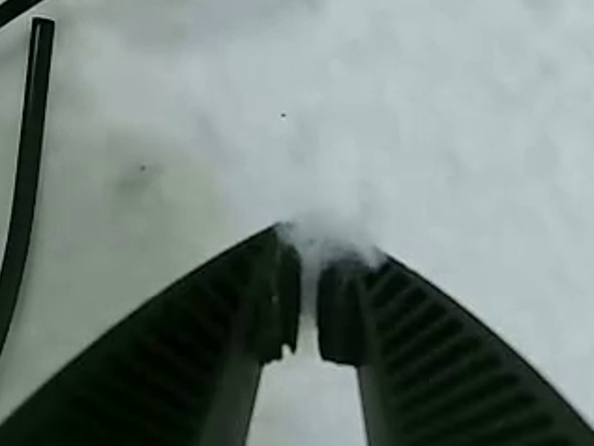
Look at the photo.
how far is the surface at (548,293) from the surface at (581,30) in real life About 5.8cm, straight-line.
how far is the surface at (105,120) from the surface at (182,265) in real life About 3.9cm, straight-line.
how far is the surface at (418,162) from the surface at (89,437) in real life About 11.4cm, straight-line.
